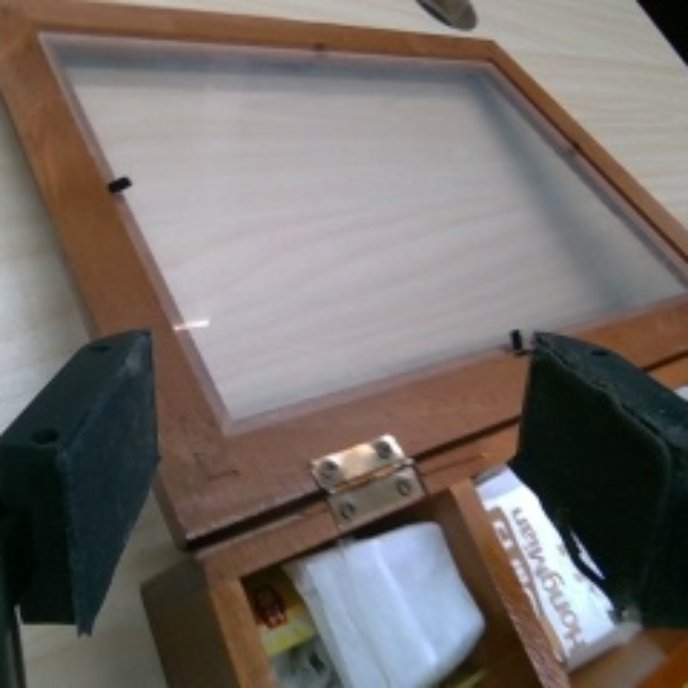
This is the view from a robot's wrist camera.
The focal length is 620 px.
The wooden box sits 25 centimetres from the camera.
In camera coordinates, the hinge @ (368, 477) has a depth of 14 centimetres.
